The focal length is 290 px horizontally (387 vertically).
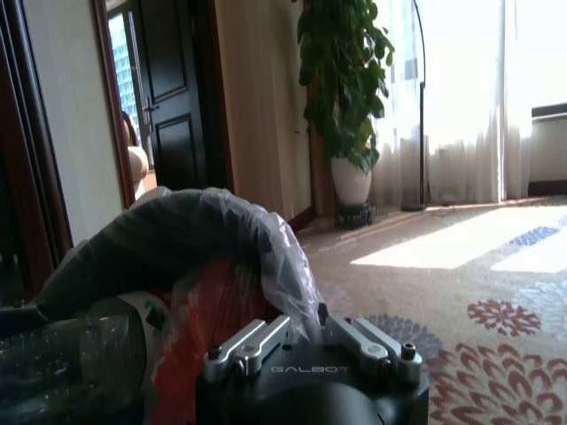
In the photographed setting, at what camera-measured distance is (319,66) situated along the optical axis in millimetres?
2075

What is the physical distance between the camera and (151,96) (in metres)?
2.506

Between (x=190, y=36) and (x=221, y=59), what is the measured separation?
9.58 inches

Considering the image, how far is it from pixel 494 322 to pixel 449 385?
35.9 centimetres

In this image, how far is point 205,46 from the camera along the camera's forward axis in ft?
7.044

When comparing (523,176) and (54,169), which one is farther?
(523,176)

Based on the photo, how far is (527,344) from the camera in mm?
906

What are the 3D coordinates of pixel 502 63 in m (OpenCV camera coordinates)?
(1.699, -0.909, 2.241)

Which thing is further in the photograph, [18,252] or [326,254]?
[326,254]

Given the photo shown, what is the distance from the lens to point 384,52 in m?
2.149

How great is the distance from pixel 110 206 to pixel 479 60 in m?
2.727

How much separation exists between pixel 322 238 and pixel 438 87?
1447 mm

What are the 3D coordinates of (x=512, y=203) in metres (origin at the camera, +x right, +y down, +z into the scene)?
(1.789, -0.088, 2.258)

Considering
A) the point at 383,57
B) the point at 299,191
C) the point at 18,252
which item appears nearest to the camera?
the point at 18,252

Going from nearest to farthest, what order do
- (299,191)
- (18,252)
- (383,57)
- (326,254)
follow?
1. (18,252)
2. (326,254)
3. (383,57)
4. (299,191)

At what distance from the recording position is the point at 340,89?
2.047m

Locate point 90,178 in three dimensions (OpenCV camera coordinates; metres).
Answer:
(-0.813, -0.124, 1.197)

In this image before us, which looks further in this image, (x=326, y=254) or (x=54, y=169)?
(x=326, y=254)

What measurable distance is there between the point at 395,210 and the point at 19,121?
250.3cm

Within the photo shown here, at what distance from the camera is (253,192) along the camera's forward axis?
7.654 feet

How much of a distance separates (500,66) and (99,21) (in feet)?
8.863

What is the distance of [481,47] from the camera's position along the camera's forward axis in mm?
2293

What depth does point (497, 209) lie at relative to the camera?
2199mm
